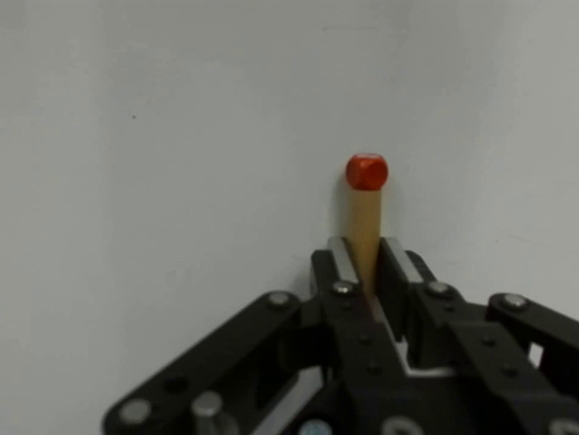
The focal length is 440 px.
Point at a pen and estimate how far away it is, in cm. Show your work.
Pixel: (365, 214)
Opposite edges: (346, 225), (380, 225)
Apparent span = 380 − 346 = 34 px
Real span ≈ 1.2 cm
Depth = focal length × real span / apparent span = 440 × 1.2 / 34 = 15.5 cm
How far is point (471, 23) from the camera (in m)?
0.148
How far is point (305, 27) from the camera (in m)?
0.153
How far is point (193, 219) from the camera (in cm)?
17.5
